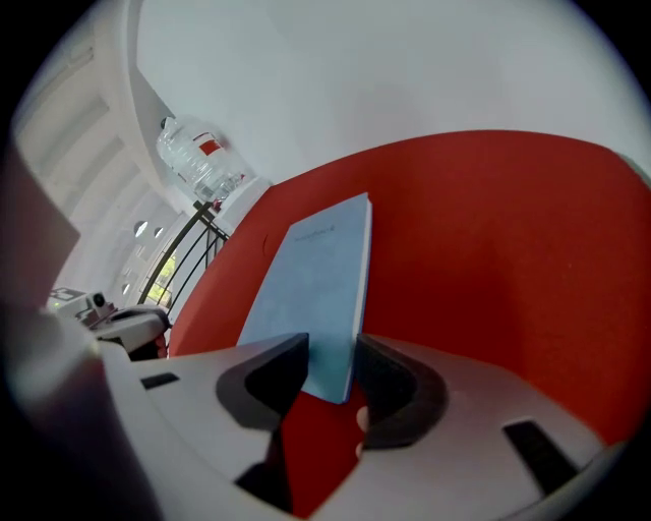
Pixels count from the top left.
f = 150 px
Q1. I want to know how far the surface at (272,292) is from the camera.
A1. Approximately 0.162 meters.

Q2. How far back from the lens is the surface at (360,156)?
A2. Approximately 0.353 meters.

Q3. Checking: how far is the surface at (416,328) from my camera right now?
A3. Approximately 0.095 meters.

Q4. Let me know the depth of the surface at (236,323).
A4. Approximately 0.206 meters.

